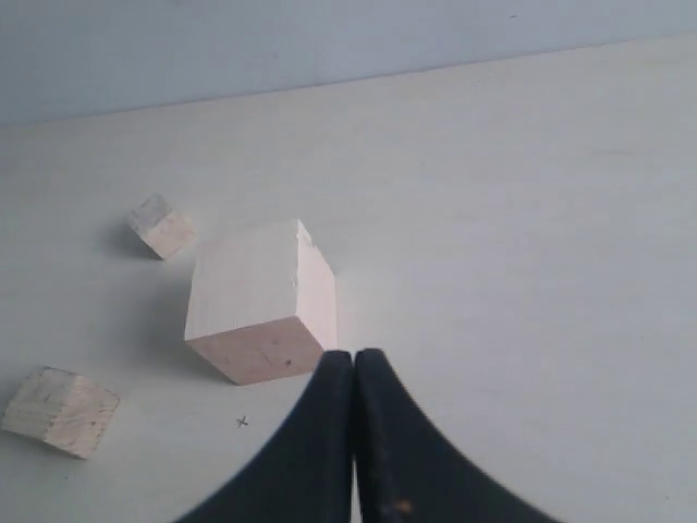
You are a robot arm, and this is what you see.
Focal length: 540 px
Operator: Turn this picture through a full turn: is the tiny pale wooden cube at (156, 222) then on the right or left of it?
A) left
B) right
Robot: A) left
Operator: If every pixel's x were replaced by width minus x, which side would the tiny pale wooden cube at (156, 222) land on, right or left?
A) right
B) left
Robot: A) right
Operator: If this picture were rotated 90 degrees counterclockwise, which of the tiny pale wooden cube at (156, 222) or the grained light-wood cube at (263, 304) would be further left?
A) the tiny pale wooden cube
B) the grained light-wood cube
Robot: A) the tiny pale wooden cube
